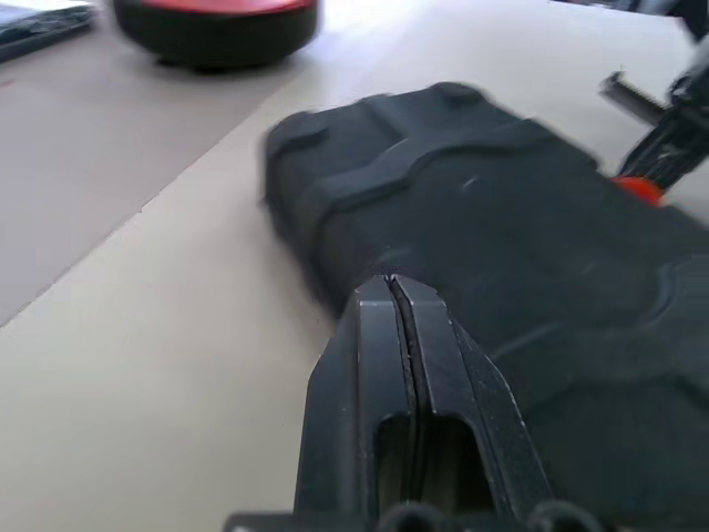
Q1. From the camera, how far is the spot at (444, 279)? (Unit: cm)
A1. 15.2cm

Q2. Assess if the spot at (638, 241) is at a larger distance from the camera than the spot at (309, 176). Answer yes or no.
A2. no

Q3. I want to know how far the spot at (491, 202) is from the spot at (510, 284). (Unit: cm)
A3. 4.9cm

Q4. Need the farther of the spot at (510, 284) and the spot at (341, 126) from the camera.
A4. the spot at (341, 126)

